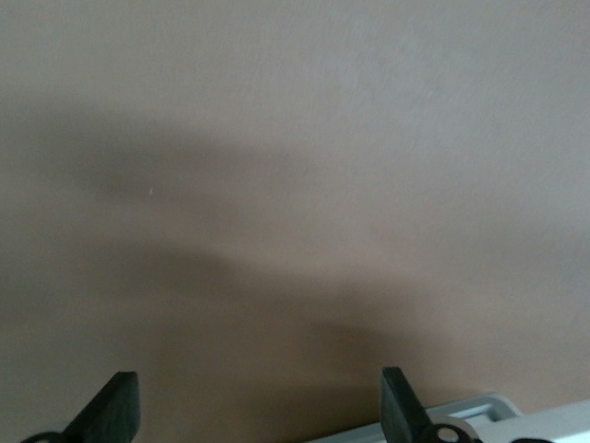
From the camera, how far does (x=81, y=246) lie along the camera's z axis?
0.829ft

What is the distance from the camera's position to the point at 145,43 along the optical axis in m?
0.224

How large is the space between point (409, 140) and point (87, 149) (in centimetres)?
19.1

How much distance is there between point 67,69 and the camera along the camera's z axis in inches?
8.82

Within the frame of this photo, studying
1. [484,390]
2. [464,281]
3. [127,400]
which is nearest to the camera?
[127,400]

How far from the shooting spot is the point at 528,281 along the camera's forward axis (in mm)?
281

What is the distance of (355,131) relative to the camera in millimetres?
245

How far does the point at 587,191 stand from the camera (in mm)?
266

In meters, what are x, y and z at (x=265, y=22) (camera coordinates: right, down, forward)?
(-0.016, -0.110, 0.225)

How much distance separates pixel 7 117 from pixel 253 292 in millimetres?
177

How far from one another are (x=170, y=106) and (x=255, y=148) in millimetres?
54

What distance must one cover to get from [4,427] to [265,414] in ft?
0.611

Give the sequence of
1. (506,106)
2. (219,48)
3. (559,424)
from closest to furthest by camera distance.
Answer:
1. (559,424)
2. (219,48)
3. (506,106)

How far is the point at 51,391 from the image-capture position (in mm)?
280

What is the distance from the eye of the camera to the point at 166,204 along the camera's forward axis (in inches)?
9.81

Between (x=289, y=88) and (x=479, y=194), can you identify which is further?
(x=479, y=194)

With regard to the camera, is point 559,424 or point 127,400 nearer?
point 127,400

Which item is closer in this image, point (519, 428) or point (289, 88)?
point (519, 428)

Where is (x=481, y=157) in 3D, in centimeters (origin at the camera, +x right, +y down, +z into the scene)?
(11.6, -4.0, 25.5)

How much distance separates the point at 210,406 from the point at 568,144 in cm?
29.6

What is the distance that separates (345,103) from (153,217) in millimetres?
135

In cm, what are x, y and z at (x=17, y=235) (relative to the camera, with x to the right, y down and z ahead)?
(-17.1, 0.8, 24.8)

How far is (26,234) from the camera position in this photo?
9.76 inches
